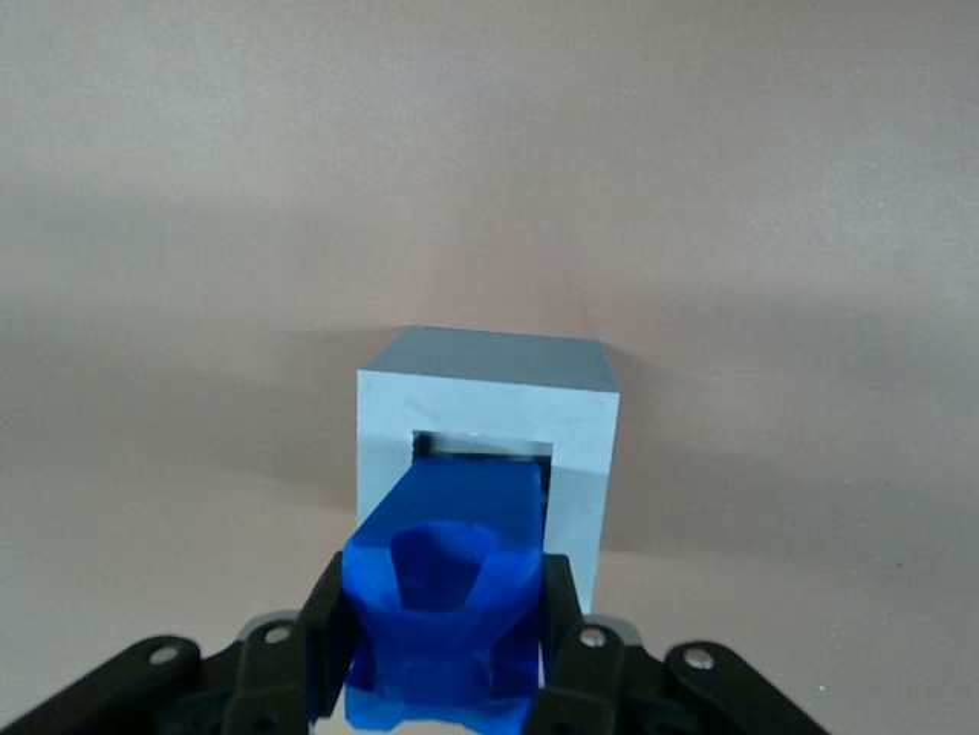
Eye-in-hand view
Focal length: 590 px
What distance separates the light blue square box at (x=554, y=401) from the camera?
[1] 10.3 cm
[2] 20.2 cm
2
